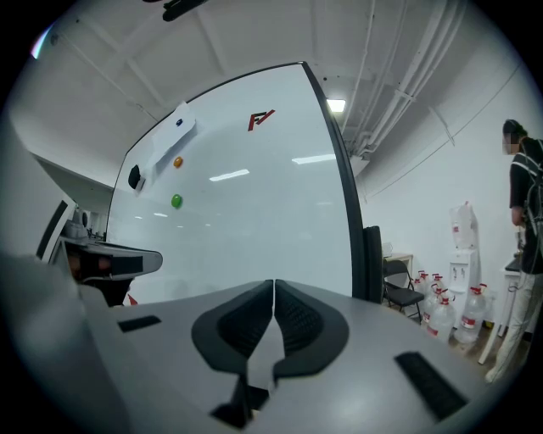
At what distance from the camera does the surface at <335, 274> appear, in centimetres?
15.7 centimetres
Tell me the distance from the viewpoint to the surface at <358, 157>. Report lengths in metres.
2.504 metres
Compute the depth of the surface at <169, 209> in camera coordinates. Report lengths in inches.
10.3 inches
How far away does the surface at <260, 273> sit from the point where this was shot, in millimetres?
182 millimetres
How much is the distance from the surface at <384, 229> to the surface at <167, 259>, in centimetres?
352.0 centimetres
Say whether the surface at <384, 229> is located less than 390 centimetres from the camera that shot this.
Yes
